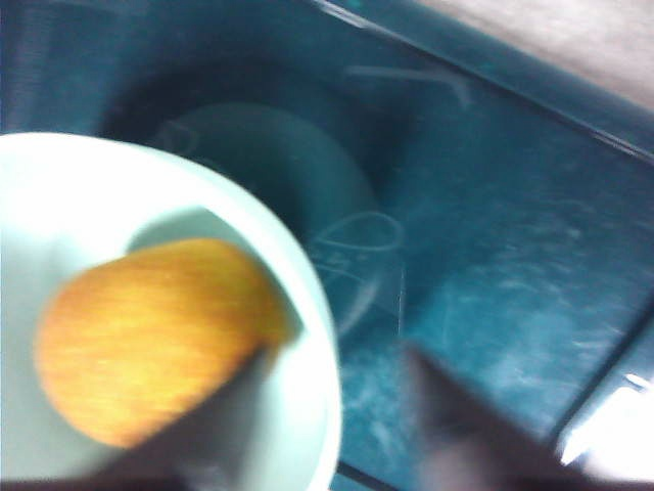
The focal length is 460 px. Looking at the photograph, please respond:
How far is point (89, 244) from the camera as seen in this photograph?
142 mm

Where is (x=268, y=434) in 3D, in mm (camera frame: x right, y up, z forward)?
(-19, -54, 132)

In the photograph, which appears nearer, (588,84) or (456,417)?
(456,417)

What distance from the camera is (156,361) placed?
0.113 metres

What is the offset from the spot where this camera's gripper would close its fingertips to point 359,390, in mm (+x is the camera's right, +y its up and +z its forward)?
(8, -23, 42)

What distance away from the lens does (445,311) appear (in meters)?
0.150

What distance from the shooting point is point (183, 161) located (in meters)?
0.131

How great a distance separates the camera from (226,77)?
13.7 centimetres

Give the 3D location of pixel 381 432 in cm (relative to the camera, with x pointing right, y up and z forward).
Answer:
(1.7, -6.9, 16.9)

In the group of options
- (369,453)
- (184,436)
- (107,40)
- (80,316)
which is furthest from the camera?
(369,453)

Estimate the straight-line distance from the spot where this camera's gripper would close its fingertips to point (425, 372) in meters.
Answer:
0.029

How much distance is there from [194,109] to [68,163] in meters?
0.043

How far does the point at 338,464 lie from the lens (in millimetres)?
177

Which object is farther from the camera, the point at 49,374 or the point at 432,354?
the point at 432,354

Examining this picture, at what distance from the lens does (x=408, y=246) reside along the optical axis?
0.145 metres

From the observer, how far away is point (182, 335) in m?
0.113

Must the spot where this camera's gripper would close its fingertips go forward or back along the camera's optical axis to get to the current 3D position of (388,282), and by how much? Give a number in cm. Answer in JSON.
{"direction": "forward", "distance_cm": 2.7}

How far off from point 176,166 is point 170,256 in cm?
2.4

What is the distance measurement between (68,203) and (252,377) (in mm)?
71

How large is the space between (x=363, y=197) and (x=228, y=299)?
52mm

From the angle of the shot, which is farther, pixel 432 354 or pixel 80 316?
pixel 432 354

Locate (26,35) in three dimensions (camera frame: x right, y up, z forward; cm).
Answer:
(-9.6, 6.5, 14.2)

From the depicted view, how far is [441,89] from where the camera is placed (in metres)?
0.129

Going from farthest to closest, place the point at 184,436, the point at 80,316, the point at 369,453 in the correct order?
the point at 369,453, the point at 80,316, the point at 184,436

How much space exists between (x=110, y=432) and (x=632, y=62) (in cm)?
16.8

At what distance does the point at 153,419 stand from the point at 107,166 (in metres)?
0.065

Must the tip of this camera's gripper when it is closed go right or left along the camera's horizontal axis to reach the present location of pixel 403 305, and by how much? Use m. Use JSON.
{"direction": "right", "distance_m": 0.021}
